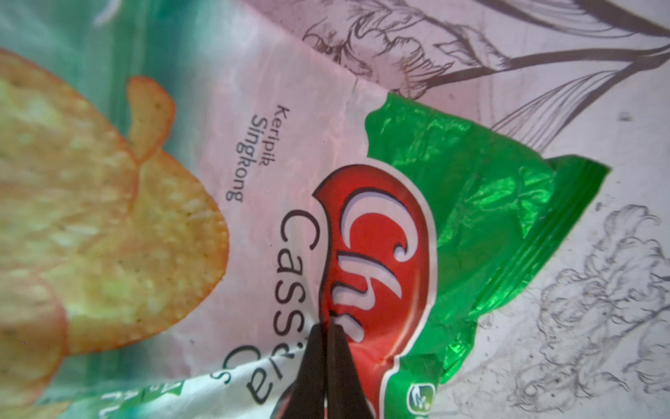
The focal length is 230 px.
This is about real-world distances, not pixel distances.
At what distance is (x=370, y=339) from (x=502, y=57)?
146 millimetres

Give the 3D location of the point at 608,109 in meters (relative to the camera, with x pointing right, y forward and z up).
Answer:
(0.157, 0.132, 0.050)

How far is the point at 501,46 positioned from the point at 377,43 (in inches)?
2.57

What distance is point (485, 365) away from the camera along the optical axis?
0.501 feet

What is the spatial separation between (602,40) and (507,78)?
2.18 inches

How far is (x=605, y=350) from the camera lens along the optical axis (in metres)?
0.161

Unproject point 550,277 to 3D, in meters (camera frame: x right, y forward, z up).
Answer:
(0.138, 0.146, -0.042)

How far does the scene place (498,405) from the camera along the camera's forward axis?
159 mm

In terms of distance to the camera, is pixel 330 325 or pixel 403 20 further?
pixel 403 20

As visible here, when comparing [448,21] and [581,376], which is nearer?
[448,21]

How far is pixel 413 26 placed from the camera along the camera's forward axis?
115 mm

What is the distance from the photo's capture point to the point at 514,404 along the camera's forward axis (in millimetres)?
160

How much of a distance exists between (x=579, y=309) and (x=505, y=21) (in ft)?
0.558

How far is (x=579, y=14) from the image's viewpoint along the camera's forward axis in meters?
0.122

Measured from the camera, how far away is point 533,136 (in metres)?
0.130

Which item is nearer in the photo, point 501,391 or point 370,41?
point 370,41

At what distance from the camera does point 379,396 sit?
0.106 meters
